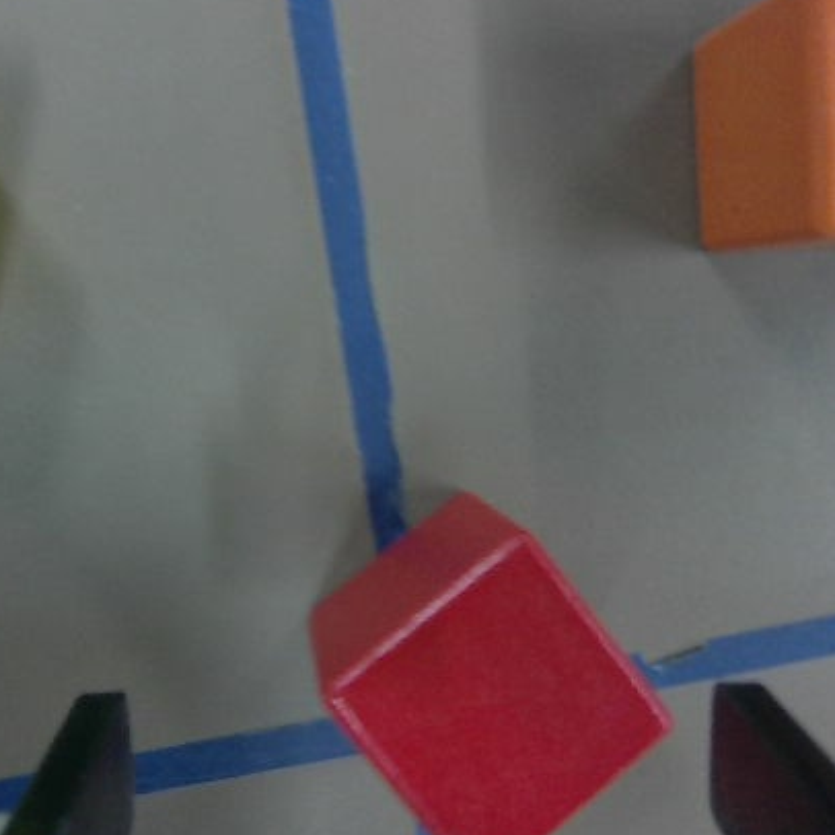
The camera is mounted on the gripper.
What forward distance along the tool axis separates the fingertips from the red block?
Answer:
0.5 inches.
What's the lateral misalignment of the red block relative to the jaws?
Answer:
Right by 0.5 inches.
